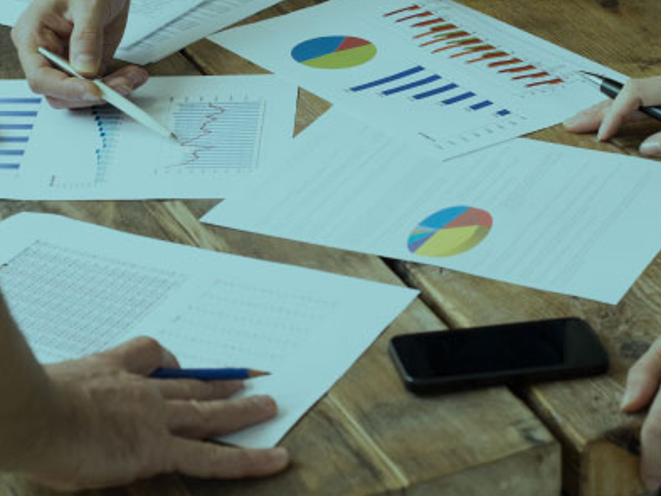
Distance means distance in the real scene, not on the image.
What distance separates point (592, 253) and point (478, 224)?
10 centimetres

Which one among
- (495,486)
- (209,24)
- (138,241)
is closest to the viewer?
(495,486)

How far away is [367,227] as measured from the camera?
115cm

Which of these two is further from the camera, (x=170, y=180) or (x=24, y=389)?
(x=170, y=180)

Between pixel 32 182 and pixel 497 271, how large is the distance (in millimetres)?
433

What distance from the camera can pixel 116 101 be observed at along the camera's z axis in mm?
1338

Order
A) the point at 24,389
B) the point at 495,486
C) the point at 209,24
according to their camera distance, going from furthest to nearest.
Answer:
the point at 209,24, the point at 495,486, the point at 24,389

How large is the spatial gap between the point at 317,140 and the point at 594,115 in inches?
10.4

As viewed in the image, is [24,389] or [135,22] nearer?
[24,389]

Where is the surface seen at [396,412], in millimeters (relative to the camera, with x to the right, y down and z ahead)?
(45, 112, 939)

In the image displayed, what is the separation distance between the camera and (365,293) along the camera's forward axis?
107 cm

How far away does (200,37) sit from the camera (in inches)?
58.9

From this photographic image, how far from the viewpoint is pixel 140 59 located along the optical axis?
4.81 ft

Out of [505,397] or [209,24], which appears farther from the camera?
[209,24]

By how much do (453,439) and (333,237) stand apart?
271mm

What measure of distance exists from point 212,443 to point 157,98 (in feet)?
1.85

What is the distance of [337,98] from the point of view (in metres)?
1.36

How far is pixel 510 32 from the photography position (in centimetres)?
150

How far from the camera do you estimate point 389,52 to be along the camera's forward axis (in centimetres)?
145

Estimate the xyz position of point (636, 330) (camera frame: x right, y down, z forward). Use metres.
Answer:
(0.23, 0.06, 1.02)

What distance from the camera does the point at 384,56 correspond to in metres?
1.44

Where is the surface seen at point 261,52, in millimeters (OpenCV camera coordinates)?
(-73, -208, 1461)

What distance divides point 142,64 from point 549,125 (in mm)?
440
